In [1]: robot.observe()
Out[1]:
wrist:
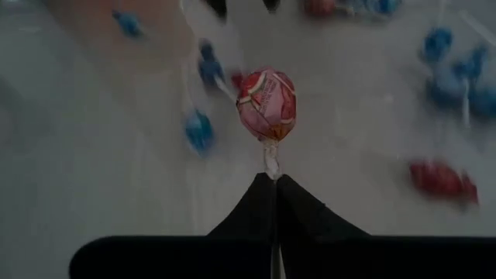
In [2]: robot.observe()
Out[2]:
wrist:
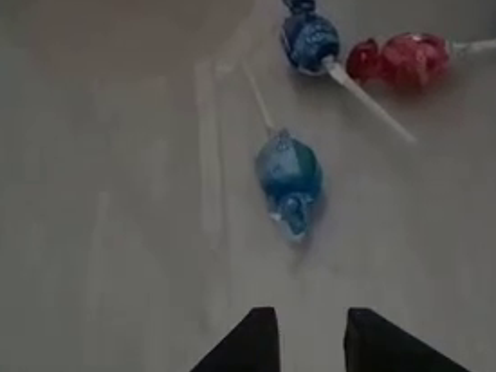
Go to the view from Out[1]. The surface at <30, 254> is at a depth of 6.1 in.
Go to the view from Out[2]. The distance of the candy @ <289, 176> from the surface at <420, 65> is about 2.4 in.
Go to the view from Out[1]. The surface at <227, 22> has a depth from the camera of 10.9 in.
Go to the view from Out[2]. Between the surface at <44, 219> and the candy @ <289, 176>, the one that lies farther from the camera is the surface at <44, 219>.
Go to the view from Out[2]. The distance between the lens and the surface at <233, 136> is 8.4 in.
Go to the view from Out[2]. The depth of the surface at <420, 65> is 7.8 in.
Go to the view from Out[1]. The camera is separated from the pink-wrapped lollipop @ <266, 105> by 4.0 in.
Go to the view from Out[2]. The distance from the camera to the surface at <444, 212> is 7.0 in.
